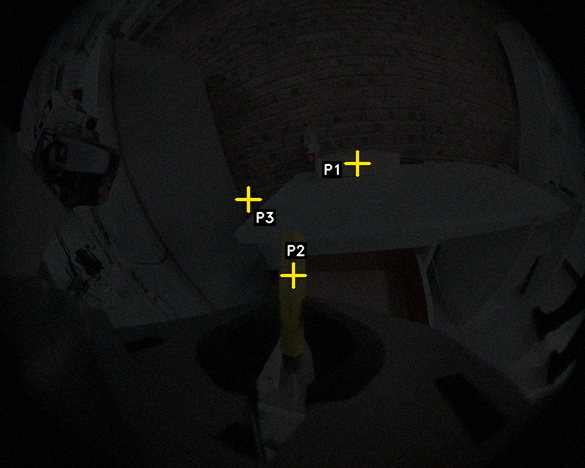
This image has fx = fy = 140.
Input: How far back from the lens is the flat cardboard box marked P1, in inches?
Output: ~13.5 in
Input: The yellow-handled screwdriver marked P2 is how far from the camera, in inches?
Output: ~4.1 in
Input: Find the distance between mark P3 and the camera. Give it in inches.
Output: ~33.2 in
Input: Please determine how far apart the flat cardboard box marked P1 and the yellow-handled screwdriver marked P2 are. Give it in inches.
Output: ~14.7 in
